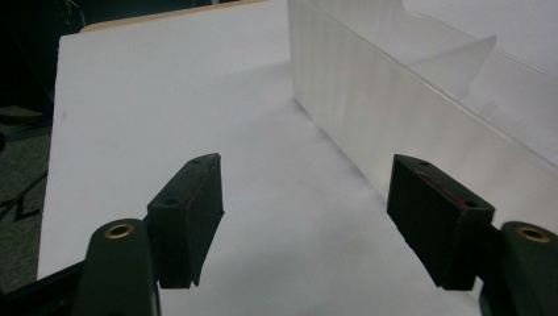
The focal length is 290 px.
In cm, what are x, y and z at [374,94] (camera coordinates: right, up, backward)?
(5.0, 3.4, -14.9)

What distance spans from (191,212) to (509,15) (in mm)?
505

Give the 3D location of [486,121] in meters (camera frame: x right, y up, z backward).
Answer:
(0.073, 0.013, -0.099)

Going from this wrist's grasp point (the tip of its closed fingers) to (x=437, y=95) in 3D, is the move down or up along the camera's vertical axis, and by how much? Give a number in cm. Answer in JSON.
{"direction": "up", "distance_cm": 3.2}

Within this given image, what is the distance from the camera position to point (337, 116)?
195mm

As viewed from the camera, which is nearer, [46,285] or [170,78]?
[46,285]

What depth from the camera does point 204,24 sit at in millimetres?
359

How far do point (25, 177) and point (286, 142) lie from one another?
1.29m

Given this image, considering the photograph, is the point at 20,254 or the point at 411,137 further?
the point at 20,254

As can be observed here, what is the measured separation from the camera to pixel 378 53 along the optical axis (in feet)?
0.44

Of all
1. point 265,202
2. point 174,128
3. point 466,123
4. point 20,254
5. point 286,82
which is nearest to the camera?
point 466,123

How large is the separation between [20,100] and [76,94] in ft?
3.88

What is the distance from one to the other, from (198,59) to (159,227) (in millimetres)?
269

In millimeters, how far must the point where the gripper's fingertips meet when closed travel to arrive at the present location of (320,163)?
98

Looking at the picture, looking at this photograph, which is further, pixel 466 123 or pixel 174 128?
pixel 174 128

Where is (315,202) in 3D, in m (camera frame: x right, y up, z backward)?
(0.024, -0.029, -0.188)

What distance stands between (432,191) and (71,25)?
5.826ft

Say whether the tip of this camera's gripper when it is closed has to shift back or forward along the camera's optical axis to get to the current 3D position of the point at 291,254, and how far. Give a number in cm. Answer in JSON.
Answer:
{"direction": "forward", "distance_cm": 5.1}

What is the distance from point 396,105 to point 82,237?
0.630 ft

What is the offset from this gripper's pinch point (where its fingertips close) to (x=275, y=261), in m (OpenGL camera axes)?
(-0.012, -0.051, -0.048)

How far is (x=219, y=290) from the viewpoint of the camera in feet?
0.50

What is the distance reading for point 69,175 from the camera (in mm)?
200

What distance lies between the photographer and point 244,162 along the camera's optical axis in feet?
0.69

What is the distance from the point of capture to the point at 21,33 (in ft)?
3.36

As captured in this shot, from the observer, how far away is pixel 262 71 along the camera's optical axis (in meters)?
0.29

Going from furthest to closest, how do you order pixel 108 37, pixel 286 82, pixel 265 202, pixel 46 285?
1. pixel 108 37
2. pixel 286 82
3. pixel 265 202
4. pixel 46 285

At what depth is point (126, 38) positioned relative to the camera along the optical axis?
0.33 m
